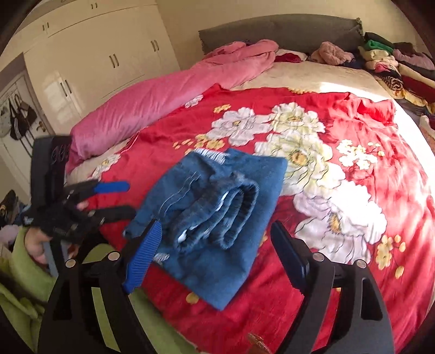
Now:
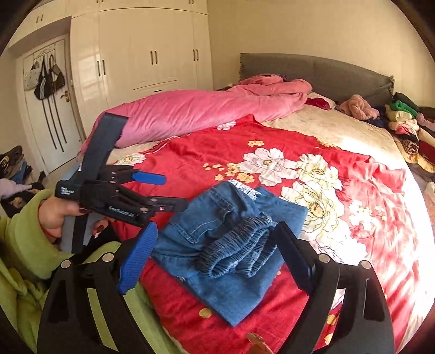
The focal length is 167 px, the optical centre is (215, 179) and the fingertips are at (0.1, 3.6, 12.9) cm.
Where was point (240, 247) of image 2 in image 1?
[209, 214]
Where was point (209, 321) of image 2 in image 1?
[198, 307]
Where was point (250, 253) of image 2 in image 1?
[222, 220]
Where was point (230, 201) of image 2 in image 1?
[196, 169]
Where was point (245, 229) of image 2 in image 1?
[213, 194]
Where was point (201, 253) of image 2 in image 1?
[169, 227]
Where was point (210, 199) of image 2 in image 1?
[174, 171]
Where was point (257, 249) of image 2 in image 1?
[230, 214]
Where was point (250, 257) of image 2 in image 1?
[222, 224]
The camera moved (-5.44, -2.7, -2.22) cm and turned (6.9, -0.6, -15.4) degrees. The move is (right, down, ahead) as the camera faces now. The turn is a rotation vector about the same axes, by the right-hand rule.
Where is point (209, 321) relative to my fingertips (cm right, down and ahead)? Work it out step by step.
In image 1: (198, 307)
Lens distortion: too large to triangulate
Depth by eye ≈ 16.1 cm
Right of the camera ≈ -0.9 cm
Down from the camera ≈ 18.8 cm
Offset = (right, down, depth) − fingertips = (-0.9, 18.8, 16.1) − (0.1, 3.6, 12.9) = (-1.0, 15.2, 3.2) cm
Between the fingers? no
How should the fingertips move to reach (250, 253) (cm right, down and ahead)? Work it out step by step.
In image 1: (222, 220)
Lens distortion: too large to triangulate
Depth by eye ≈ 21.0 cm
Right of the camera ≈ 4.8 cm
Down from the camera ≈ 10.2 cm
Offset = (right, down, depth) − fingertips = (4.8, 10.2, 21.0) − (0.1, 3.6, 12.9) = (4.7, 6.6, 8.1) cm
Between the fingers? no
